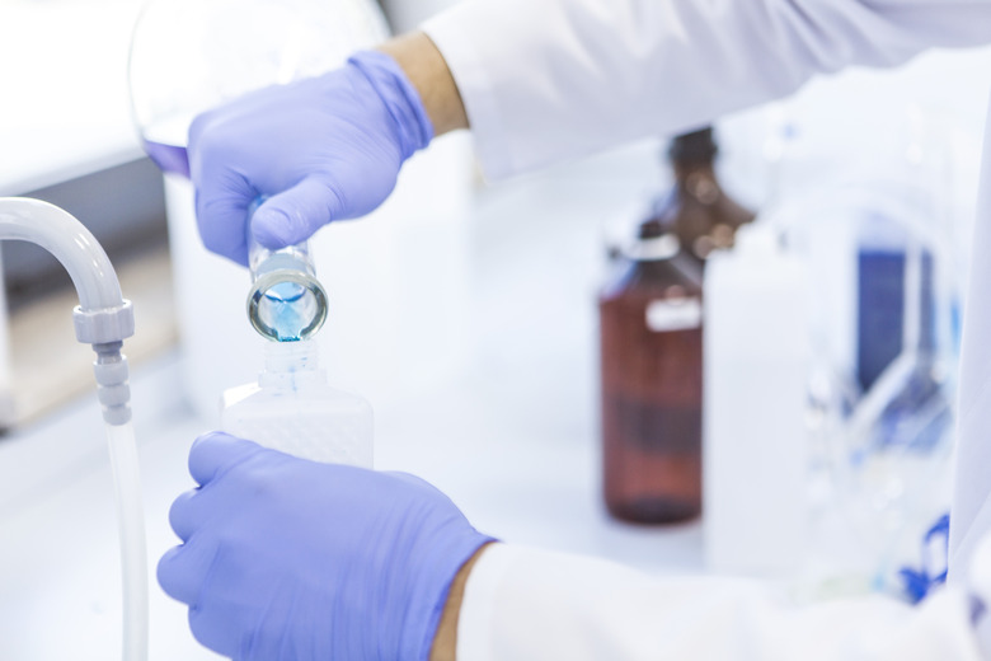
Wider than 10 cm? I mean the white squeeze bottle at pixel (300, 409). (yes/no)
No

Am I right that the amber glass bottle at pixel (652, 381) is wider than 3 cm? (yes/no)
Yes

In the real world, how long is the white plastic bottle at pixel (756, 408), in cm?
~23.6 cm

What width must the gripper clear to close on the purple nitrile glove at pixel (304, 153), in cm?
~8.0 cm

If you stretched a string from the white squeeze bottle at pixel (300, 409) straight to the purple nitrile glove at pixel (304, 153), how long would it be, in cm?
~18.6 cm

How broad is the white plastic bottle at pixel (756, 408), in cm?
~6.8 cm

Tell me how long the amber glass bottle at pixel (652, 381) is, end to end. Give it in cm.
~21.4 cm

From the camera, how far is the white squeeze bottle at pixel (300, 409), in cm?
~84.2 cm

